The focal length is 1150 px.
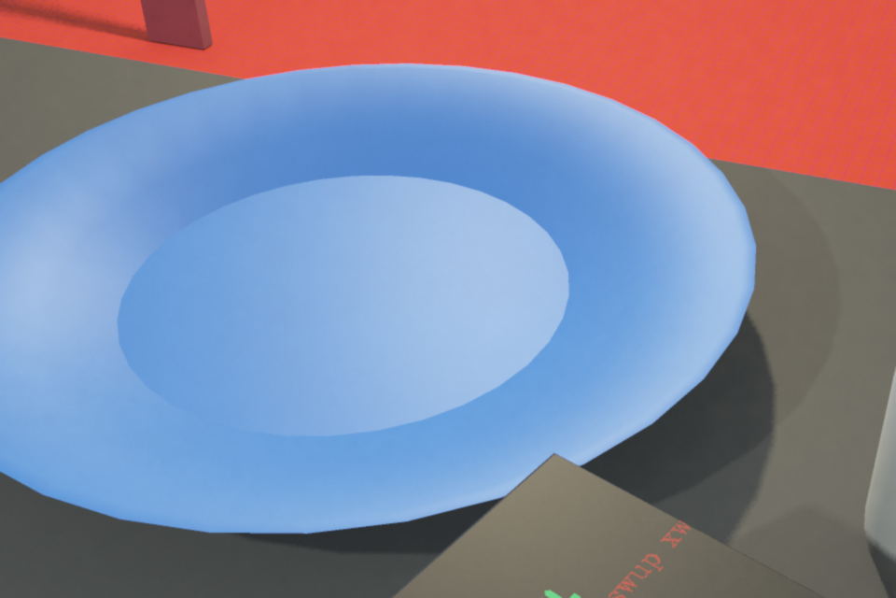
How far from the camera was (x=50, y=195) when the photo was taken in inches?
11.53

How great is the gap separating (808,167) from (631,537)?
1938 mm

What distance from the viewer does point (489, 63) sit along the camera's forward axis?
7.905 feet

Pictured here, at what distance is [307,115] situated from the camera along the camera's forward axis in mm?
329

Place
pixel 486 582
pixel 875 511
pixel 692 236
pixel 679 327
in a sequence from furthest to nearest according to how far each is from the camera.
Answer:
pixel 692 236
pixel 679 327
pixel 875 511
pixel 486 582

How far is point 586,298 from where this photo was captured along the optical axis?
0.260m

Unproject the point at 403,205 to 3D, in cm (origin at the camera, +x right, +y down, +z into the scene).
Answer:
(-1.2, -2.5, 30.2)

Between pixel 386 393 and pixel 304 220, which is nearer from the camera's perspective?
pixel 386 393

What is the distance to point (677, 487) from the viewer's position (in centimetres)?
21.9

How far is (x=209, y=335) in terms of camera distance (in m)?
0.260

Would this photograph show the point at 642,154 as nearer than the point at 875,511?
No

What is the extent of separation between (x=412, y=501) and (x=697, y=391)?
0.251 ft

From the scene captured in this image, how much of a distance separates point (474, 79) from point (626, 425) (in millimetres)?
153

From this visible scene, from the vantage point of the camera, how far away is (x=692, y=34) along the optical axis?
2477mm

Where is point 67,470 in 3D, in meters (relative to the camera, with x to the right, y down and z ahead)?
(-0.068, 0.031, 0.206)

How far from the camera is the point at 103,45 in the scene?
2601mm

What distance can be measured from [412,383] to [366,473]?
37mm
